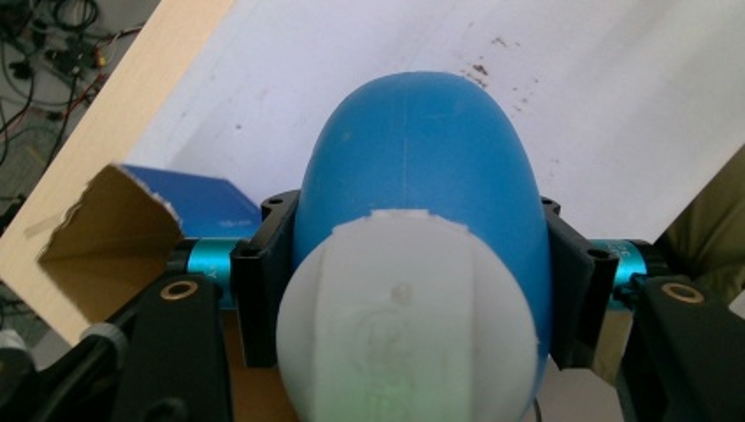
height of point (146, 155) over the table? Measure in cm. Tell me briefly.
Its height is 0.0 centimetres.
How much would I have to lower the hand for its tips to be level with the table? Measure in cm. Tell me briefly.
The drop is 28.7 centimetres.
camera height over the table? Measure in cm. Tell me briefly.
The camera is at 40.0 centimetres.
